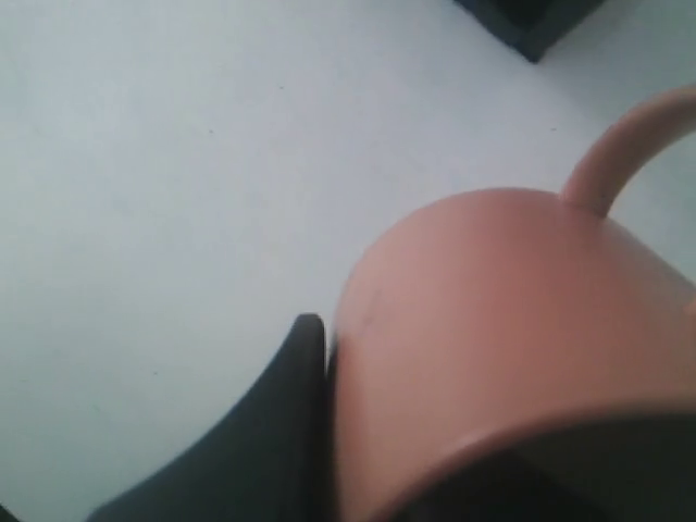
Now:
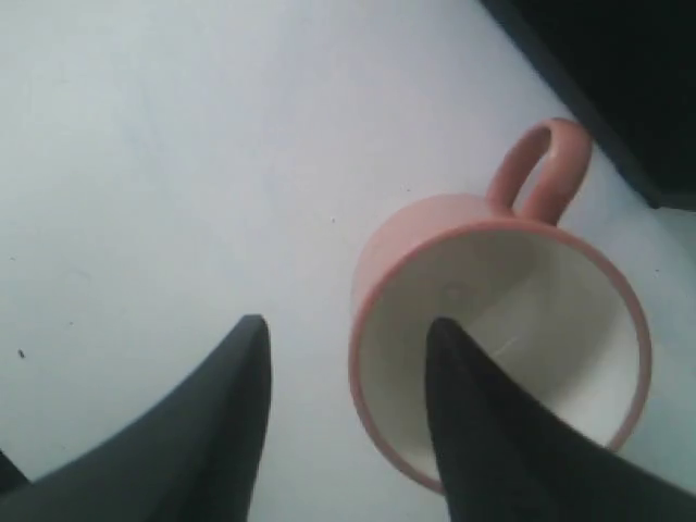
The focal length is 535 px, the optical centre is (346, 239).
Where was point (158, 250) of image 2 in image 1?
[35, 191]
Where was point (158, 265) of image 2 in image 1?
[37, 207]
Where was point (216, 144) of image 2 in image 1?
[78, 71]
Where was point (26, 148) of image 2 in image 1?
out of view
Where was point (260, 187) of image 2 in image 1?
[128, 109]
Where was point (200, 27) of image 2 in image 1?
out of view
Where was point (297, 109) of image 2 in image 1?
[154, 22]
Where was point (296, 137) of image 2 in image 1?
[157, 51]
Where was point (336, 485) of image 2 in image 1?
hidden
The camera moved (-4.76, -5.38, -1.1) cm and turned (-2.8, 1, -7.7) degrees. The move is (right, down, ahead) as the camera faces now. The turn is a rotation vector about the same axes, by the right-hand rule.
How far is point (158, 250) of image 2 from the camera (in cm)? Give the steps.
Same point in image 1: (35, 191)
Lens distortion: small
With the camera's turn undone = (35, 191) rotated by (2.8, -1, 7.7) degrees = (31, 121)
Parallax in y = 121 - 250 = -129 px
Pixels from centre = 121 - 239 = -118 px
Depth = (focal length * move down - pixels from centre * move ahead) / parallax = (535 * (-5.38) - (-118) * (-1.1)) / (-129) = (-2878.3 - 129.8) / (-129) = -3008.1 / (-129) = 23.3 cm
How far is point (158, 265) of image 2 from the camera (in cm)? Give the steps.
Same point in image 1: (37, 207)
Lens distortion: small
With the camera's turn undone = (37, 207) rotated by (2.8, -1, 7.7) degrees = (32, 138)
Parallax in y = 138 - 265 = -127 px
Pixels from centre = 138 - 239 = -101 px
Depth = (focal length * move down - pixels from centre * move ahead) / parallax = (535 * (-5.38) - (-101) * (-1.1)) / (-127) = (-2878.3 - 111.1) / (-127) = -2989.4 / (-127) = 23.5 cm
